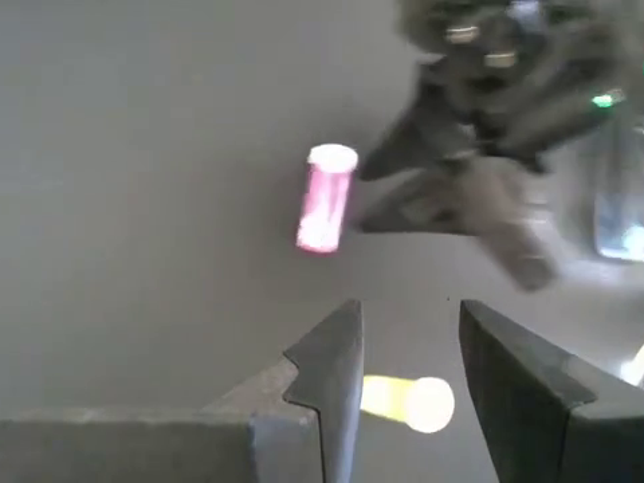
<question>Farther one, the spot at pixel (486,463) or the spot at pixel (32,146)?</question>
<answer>The spot at pixel (486,463)</answer>
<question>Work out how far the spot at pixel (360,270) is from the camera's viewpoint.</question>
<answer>About 28.9 centimeters</answer>
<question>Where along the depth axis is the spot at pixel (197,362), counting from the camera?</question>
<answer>About 23.3 centimeters</answer>
